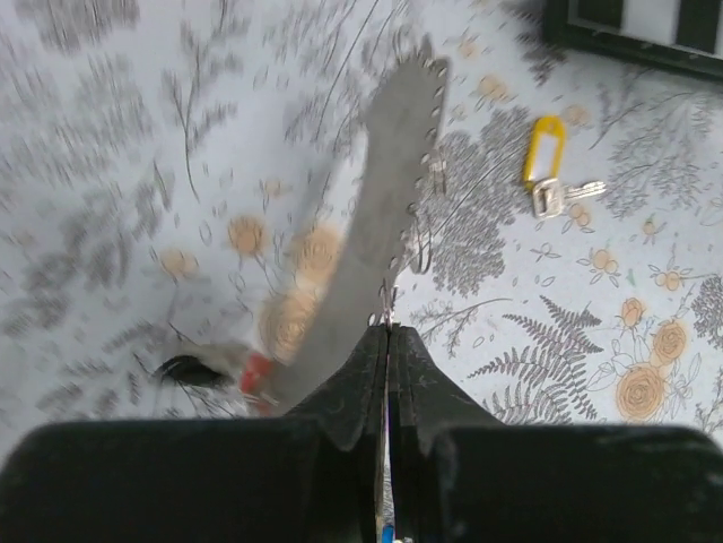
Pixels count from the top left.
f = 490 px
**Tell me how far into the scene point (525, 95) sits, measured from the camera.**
288 mm

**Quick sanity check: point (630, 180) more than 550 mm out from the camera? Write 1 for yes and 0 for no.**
0

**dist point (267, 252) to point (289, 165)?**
48 mm

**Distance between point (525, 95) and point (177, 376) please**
255 mm

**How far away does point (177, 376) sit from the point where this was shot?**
262 mm

